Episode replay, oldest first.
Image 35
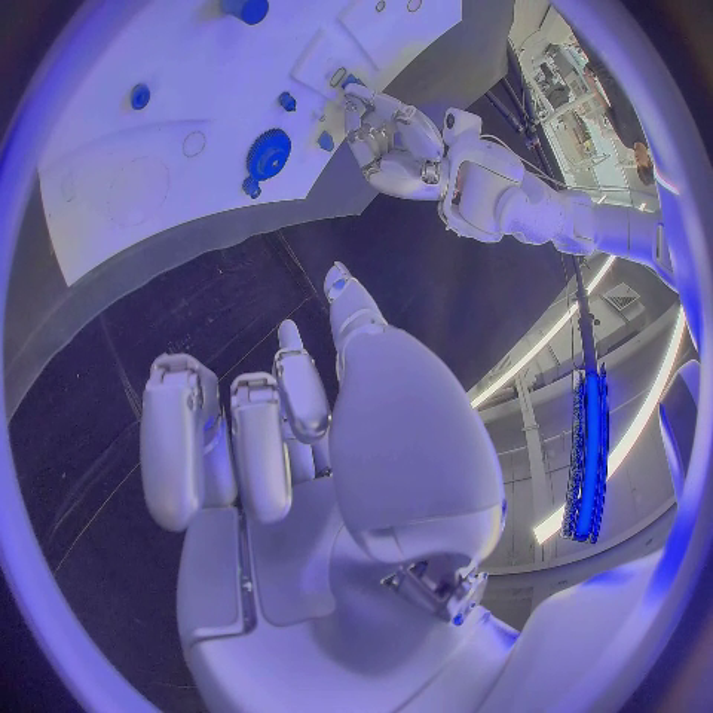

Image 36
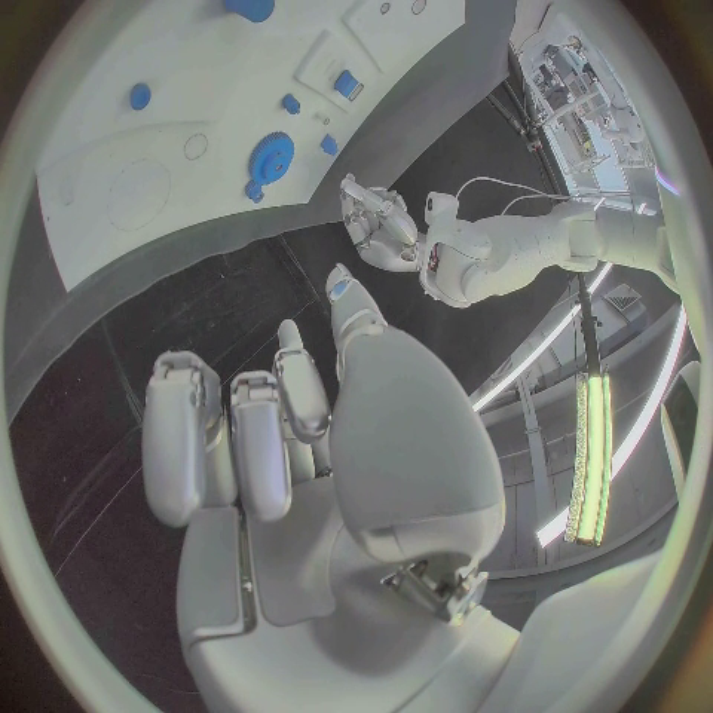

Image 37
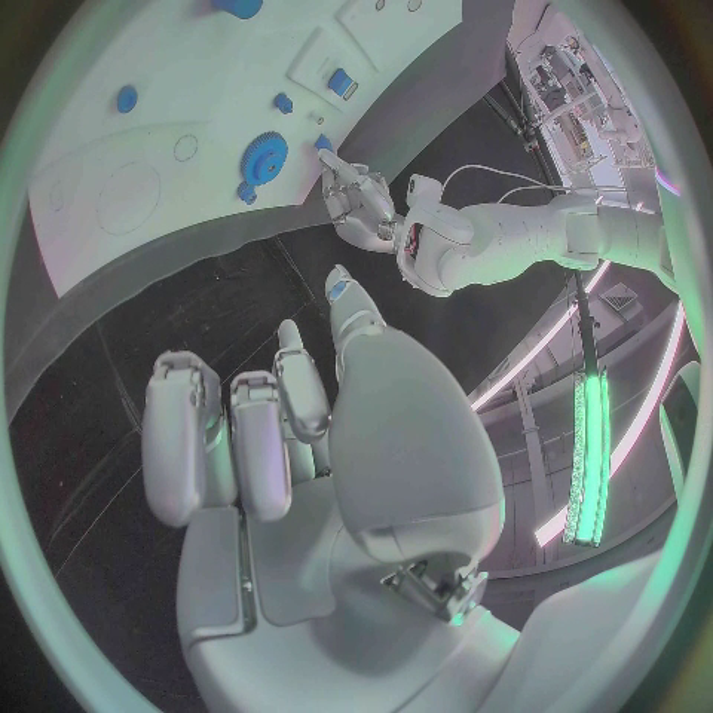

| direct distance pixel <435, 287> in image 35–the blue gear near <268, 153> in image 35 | 942 millimeters |
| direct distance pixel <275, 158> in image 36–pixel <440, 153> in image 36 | 676 millimeters |
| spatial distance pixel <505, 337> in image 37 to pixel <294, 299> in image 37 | 1226 millimeters |
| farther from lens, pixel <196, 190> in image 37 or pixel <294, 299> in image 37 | Pixel <294, 299> in image 37 |
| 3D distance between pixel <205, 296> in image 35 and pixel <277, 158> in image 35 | 626 millimeters |
